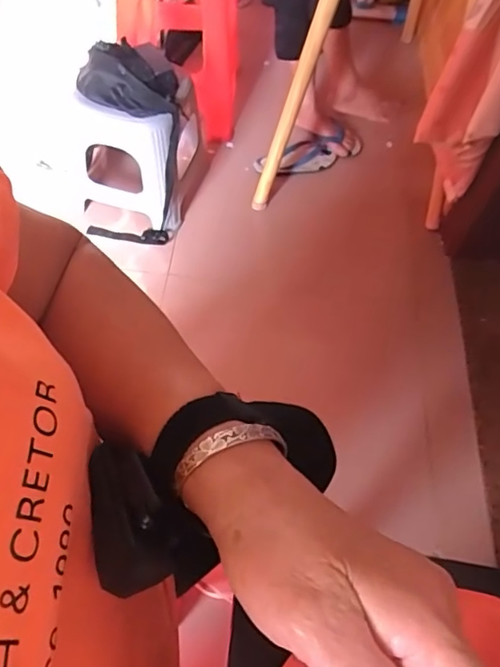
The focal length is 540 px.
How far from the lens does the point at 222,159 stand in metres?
1.602

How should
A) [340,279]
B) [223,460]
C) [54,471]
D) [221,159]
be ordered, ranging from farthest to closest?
[221,159], [340,279], [223,460], [54,471]

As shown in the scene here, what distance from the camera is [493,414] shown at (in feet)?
4.088

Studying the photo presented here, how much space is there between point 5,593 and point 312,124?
5.447ft

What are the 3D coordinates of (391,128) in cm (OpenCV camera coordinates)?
(39.7, -58.9, 160.6)

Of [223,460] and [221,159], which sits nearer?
[223,460]

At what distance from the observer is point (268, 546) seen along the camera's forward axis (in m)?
0.200

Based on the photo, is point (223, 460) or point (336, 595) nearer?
point (336, 595)

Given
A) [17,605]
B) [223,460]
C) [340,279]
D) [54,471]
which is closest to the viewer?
[17,605]

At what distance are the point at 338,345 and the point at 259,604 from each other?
1241mm

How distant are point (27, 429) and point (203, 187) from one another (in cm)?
143.5

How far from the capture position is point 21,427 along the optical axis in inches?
7.68

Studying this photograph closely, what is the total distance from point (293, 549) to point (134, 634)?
14.8 centimetres

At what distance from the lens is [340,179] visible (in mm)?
1600

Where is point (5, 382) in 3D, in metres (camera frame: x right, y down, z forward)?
(-0.093, 0.019, 0.195)

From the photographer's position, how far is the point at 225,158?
160.0 cm

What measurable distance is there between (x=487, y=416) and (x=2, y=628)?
4.041 ft

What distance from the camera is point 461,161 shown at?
1251 mm

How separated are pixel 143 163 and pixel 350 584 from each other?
1.205 metres

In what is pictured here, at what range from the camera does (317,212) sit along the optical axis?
154.8 cm

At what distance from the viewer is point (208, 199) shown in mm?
1523

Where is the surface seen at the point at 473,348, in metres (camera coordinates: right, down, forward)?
(0.505, 0.034, 1.308)

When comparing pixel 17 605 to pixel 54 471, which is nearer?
pixel 17 605
